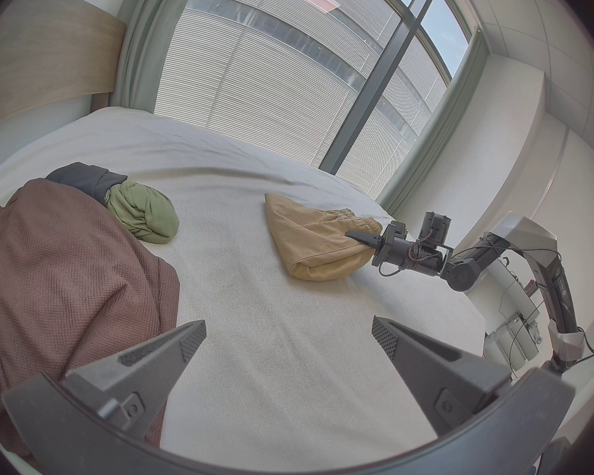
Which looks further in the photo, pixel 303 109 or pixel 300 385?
pixel 303 109

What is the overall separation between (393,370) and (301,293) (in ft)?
0.691

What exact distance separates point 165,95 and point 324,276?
126.3 centimetres

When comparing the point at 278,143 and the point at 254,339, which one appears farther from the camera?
the point at 278,143

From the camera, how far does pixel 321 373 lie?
0.196 meters

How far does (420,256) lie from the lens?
0.322 metres

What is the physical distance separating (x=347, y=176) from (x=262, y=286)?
5.038 feet

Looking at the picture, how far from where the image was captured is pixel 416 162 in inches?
60.14

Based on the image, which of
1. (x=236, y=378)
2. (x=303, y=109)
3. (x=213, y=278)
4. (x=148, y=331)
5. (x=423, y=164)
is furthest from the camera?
(x=423, y=164)

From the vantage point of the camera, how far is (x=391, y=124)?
1.340m

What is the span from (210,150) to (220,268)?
546 millimetres

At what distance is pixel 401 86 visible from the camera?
3.627 ft

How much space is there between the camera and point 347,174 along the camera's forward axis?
1.545 meters

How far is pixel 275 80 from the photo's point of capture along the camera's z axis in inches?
35.71

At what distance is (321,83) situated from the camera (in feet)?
3.350

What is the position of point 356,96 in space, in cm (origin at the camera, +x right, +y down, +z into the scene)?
(49.9, -113.4, 116.9)

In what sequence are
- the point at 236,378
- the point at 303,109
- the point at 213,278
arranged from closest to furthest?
the point at 236,378
the point at 213,278
the point at 303,109

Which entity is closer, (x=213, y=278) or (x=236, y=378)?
(x=236, y=378)

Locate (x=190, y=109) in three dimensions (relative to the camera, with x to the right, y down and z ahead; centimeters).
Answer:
(-63.7, -78.0, 82.3)

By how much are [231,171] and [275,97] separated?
88.2 centimetres

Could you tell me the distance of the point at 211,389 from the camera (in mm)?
130

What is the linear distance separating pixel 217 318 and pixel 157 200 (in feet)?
0.641

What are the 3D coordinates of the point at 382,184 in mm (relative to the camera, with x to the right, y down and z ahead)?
(918, -562, 1777)
